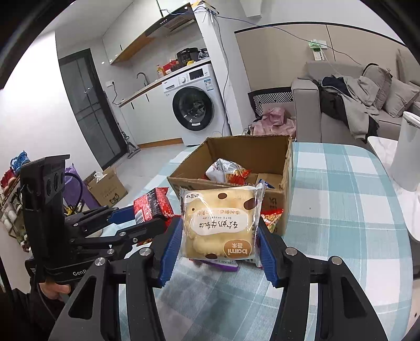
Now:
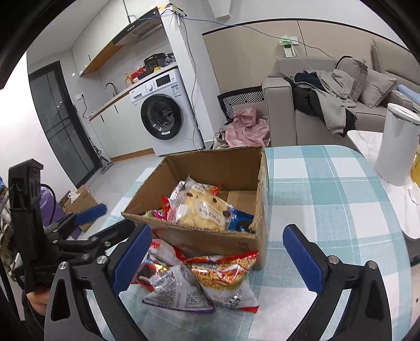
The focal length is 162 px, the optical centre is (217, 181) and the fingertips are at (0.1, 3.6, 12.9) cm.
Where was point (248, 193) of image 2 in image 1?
[275, 176]
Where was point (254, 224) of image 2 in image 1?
[282, 184]
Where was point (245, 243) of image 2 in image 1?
[274, 199]
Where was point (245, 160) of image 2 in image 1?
[274, 146]
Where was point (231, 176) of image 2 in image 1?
[261, 160]
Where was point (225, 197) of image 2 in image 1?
[255, 177]
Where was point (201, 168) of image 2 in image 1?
[236, 150]
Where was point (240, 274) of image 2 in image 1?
[268, 225]
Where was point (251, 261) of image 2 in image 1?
[277, 216]
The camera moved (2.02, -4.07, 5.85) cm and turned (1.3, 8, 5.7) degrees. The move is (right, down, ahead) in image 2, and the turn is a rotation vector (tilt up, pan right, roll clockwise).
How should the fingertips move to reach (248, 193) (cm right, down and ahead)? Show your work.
Same point in image 1: (275, 176)
Lens distortion: small
Without the rotation = (275, 176) rotated by (-1.3, -8, -5.7) degrees = (250, 175)
Shift in y = 175 - 193 = -18 px
Pixels from centre = 175 - 181 = -6 px
Depth = (focal length * move down - pixels from centre * move ahead) / shift = (162 * (-4.07) - (-6) * 5.85) / (-18) = (-659.34 - (-35.1)) / (-18) = -624.24 / (-18) = 34.7 cm
Right of the camera = (x - centre x) * depth / focal length = (248 - 217) * 34.7 / 162 = 6.6 cm
Down from the camera = (y - centre y) * depth / focal length = (193 - 181) * 34.7 / 162 = 2.6 cm
From the fingertips = (right, down, depth) - fingertips = (6.6, 2.6, 34.7) - (0.1, 3.6, 12.9) = (6.5, -1.0, 21.8) cm
If I closed now, would that point be between the fingertips? no
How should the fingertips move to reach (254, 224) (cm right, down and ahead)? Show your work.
Same point in image 1: (282, 184)
Lens distortion: small
Without the rotation = (282, 184) rotated by (-1.3, -8, -5.7) degrees = (257, 182)
Shift in y = 182 - 224 = -42 px
Pixels from centre = 182 - 181 = 1 px
Depth = (focal length * move down - pixels from centre * move ahead) / shift = (162 * (-4.07) - 1 * 5.85) / (-42) = (-659.34 - 5.85) / (-42) = -665.19 / (-42) = 15.8 cm
Right of the camera ~ 3.8 cm
Down from the camera ~ 4.4 cm
From the fingertips = (right, down, depth) - fingertips = (3.8, 4.4, 15.8) - (0.1, 3.6, 12.9) = (3.7, 0.8, 2.9) cm
If I closed now, would that point be between the fingertips? no
